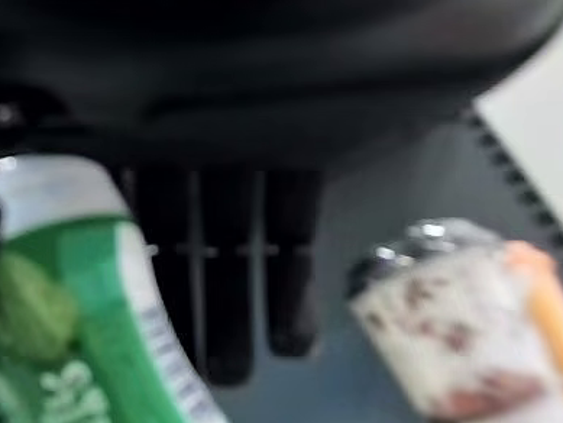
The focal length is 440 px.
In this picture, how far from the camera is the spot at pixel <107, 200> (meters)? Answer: approx. 0.074 m
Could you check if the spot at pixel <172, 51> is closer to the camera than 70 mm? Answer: no
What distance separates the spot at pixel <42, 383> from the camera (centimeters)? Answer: approx. 6.5 cm
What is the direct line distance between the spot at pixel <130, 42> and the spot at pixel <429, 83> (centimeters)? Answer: approx. 9.6 cm
